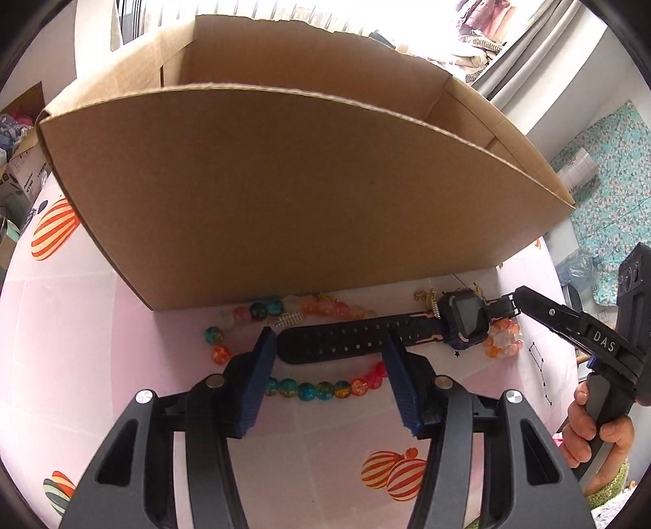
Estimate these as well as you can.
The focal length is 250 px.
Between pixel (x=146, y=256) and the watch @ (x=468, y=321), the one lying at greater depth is the watch @ (x=468, y=321).
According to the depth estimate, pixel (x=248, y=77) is 19.0 cm from the camera.
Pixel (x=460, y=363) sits 15.2 cm from the camera.
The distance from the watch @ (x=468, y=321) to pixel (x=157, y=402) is 17.7 cm.
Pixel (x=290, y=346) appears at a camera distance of 11.9 cm.
